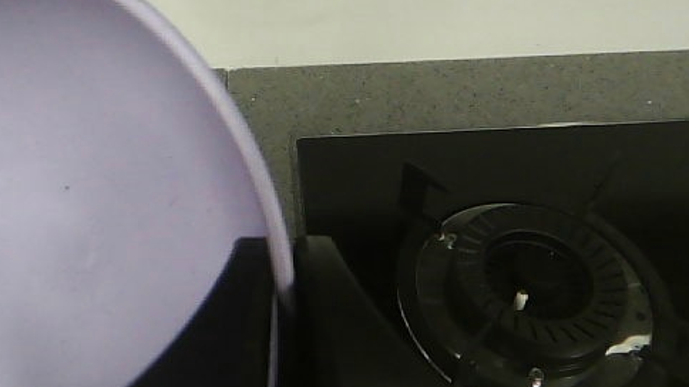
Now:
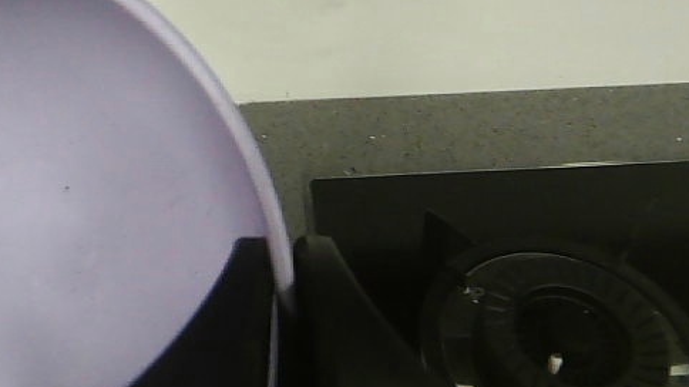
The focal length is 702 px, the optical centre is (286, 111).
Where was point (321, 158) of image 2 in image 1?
[308, 120]
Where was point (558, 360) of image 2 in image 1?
[524, 296]
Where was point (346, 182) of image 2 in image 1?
[331, 141]
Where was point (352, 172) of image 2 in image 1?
[337, 132]
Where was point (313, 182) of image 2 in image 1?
[300, 141]
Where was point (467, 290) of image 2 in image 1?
[442, 237]
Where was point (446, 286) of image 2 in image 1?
[422, 234]
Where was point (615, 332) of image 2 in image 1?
[578, 272]
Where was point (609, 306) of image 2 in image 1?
[573, 249]
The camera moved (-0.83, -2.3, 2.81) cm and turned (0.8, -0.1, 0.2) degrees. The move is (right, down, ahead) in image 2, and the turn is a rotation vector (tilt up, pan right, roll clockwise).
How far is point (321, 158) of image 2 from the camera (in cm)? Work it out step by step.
In image 1: (308, 120)
Lens distortion: small
With the camera's turn undone = (308, 120) rotated by (-0.8, 0.1, -0.2) degrees = (309, 130)
Disparity in y = 130 - 158 = -28 px
Pixels from centre = 130 - 111 = 19 px
Depth = (focal length * move down - pixels from centre * move ahead) / disparity = (702 * (-2.3) - 19 * 2.81) / (-28) = (-1614.6 - 53.39) / (-28) = -1667.99 / (-28) = 59.6 cm
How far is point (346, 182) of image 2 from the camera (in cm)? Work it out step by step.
In image 1: (331, 141)
Lens distortion: small
With the camera's turn undone = (331, 141) rotated by (-0.8, 0.1, -0.2) degrees = (332, 151)
Disparity in y = 151 - 182 = -31 px
Pixels from centre = 151 - 111 = 40 px
Depth = (focal length * move down - pixels from centre * move ahead) / disparity = (702 * (-2.3) - 40 * 2.81) / (-31) = (-1614.6 - 112.4) / (-31) = -1727 / (-31) = 55.7 cm
